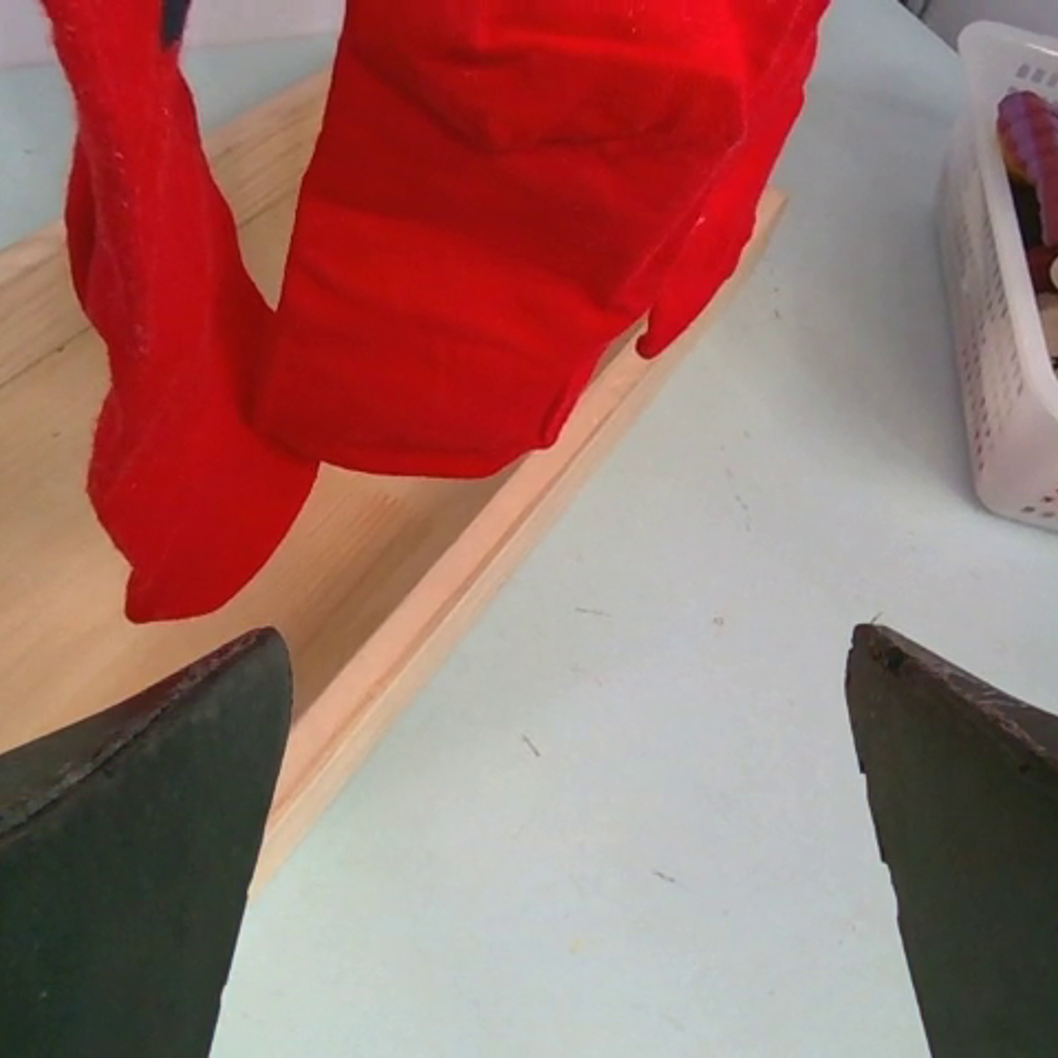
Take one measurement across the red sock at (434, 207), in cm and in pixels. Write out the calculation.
True span: about 6.6 cm
Edges: (307, 178), (650, 257)
Apparent span = sqrt((650 - 307)^2 + (257 - 178)^2) = 352 px
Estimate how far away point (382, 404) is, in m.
0.217
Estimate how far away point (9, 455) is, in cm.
37.8
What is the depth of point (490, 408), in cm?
22.5
